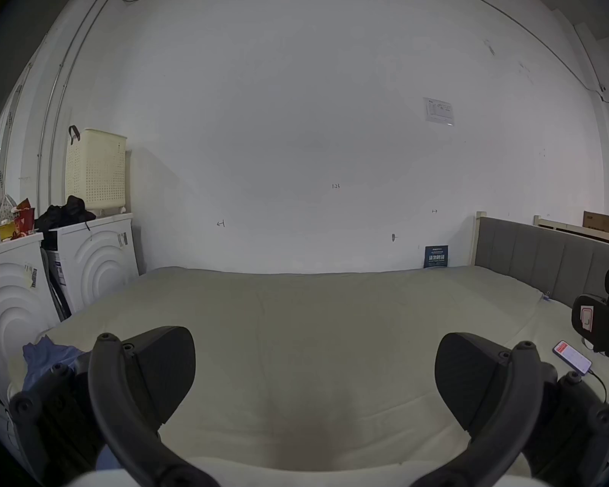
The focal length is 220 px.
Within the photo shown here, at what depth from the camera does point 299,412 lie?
0.338m

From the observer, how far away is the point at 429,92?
95.5 centimetres

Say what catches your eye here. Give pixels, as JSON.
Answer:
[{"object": "cream basket", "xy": [97, 169]}, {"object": "phone", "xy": [571, 356]}]

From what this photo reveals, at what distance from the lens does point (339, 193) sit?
43.62 inches

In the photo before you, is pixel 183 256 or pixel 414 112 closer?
pixel 414 112

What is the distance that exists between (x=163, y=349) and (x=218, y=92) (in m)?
1.382

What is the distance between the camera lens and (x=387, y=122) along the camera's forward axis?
101.7 cm

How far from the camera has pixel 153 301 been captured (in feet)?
2.406

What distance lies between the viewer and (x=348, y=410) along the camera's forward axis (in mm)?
336

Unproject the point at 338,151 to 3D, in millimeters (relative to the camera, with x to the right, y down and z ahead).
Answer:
(179, -489, 1062)

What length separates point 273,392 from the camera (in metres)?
0.389

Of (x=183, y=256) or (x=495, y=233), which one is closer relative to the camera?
(x=495, y=233)

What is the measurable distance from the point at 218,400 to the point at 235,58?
62.03 inches

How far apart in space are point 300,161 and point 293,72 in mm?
550

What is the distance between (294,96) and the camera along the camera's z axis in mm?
999

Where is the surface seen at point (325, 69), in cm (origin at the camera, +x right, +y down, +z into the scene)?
(10.8, -98.8, 95.5)

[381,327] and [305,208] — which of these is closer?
[381,327]

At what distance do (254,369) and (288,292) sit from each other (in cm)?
45.3
